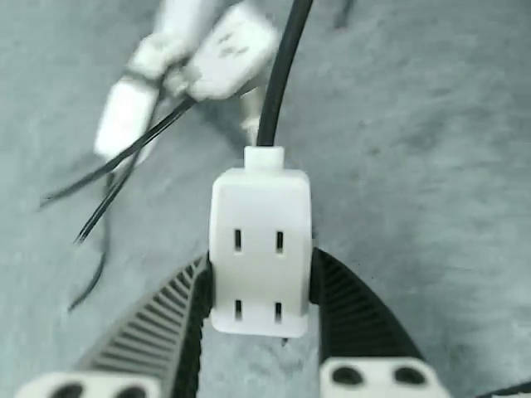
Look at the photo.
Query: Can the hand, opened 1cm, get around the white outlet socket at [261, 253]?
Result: no
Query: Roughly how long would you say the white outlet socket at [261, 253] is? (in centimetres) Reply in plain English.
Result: Measured along its longest side, the white outlet socket at [261, 253] is about 6.1cm.
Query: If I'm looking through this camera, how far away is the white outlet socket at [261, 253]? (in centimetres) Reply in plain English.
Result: The camera is separated from the white outlet socket at [261, 253] by 11.8cm.
